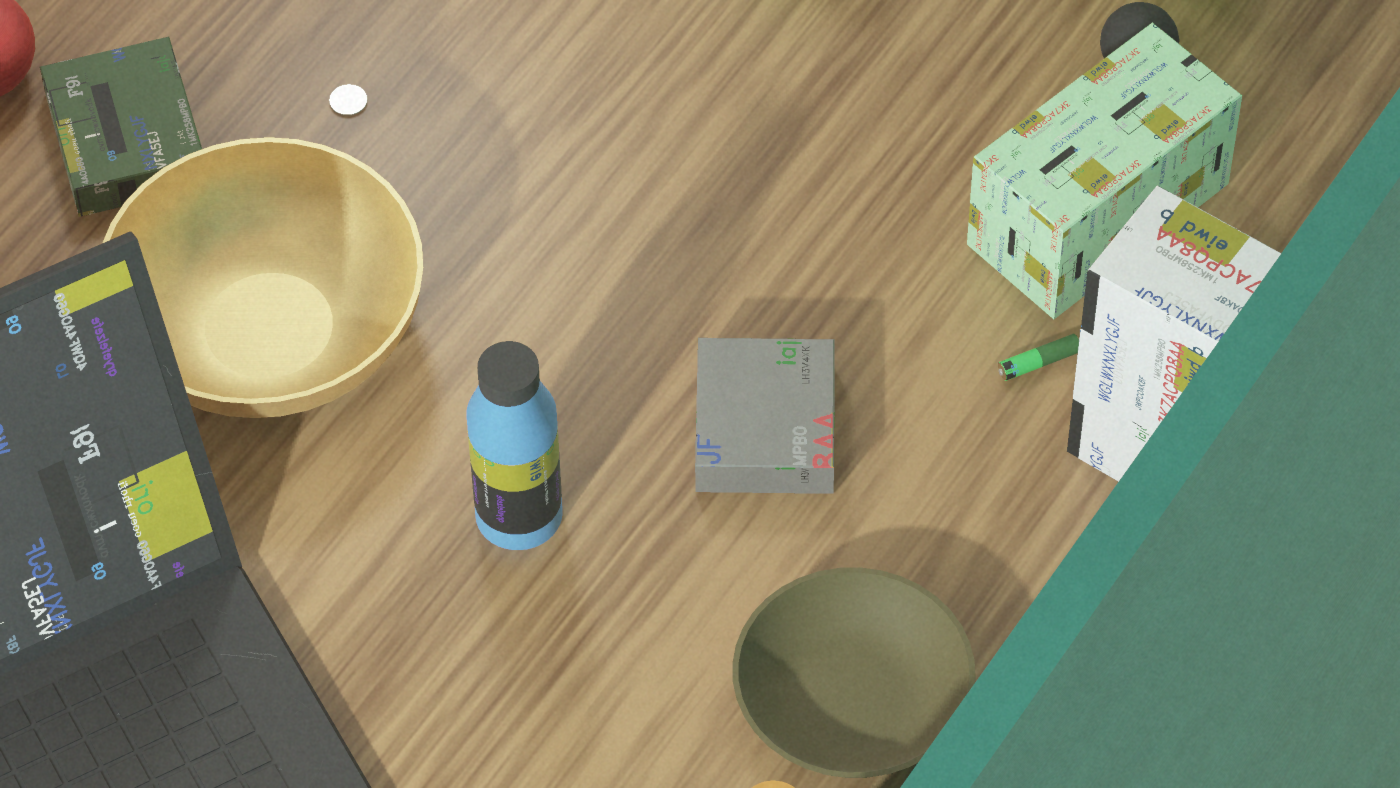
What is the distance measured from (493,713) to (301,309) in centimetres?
26.5

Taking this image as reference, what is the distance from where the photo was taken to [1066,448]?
2.301m

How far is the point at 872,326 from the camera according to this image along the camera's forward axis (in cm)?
234.4

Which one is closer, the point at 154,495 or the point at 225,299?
the point at 154,495

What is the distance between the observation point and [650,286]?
92.90 inches

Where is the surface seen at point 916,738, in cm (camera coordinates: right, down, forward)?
(10.7, 16.9, 219.6)

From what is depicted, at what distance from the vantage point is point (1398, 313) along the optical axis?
5.881ft

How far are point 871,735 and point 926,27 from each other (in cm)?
45.0

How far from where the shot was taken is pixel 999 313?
7.705 ft

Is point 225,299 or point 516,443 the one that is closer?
point 516,443

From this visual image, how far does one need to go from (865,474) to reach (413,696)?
0.861 feet

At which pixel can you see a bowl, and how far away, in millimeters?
[275, 272], 2361 millimeters

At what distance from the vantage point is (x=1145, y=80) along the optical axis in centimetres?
233.4

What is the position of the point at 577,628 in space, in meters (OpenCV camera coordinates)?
(-0.062, 0.118, 2.243)

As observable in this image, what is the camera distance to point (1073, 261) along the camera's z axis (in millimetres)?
2314

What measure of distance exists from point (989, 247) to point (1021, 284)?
26 mm

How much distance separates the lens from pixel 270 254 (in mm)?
2366
